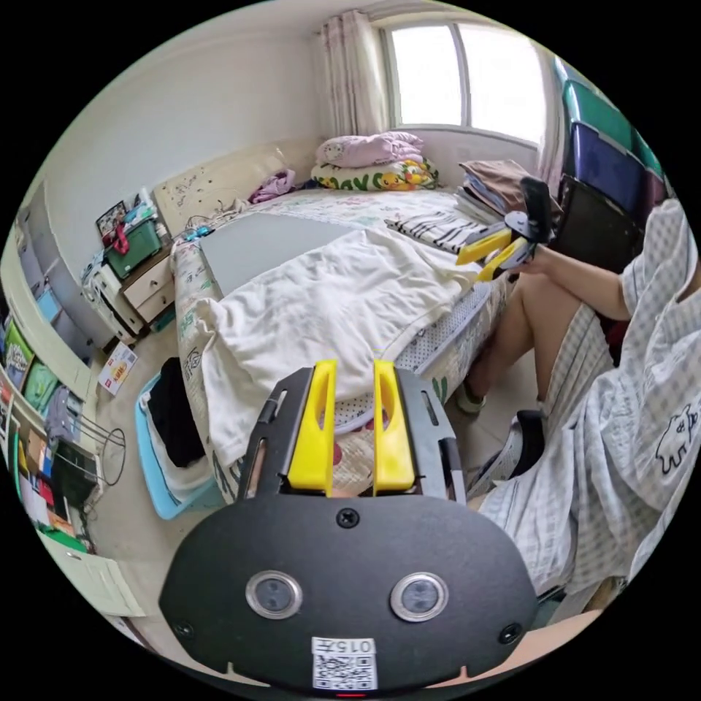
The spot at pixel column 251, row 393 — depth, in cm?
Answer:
About 27.6 cm.
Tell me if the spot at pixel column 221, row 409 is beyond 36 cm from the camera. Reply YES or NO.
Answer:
NO.
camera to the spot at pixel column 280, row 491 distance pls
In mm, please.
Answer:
About 56 mm.
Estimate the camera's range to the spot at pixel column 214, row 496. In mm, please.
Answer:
About 442 mm.
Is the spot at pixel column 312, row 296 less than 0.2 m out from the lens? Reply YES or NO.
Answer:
NO.
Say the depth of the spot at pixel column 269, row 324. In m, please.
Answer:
About 0.338 m.
